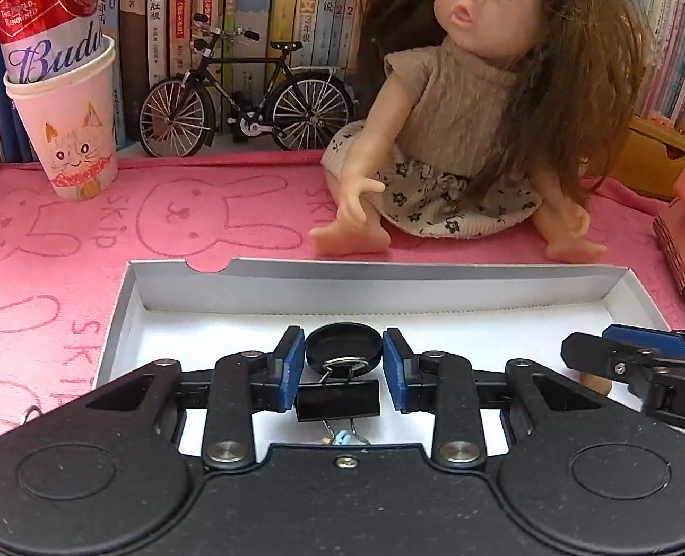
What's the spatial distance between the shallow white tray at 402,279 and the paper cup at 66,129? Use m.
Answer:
0.21
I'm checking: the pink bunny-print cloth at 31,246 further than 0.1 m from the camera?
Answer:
Yes.
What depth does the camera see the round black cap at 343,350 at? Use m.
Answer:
0.17
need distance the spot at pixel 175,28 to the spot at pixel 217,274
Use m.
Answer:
0.20
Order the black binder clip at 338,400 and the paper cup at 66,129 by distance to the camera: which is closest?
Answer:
black binder clip
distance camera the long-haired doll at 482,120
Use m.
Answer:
0.22
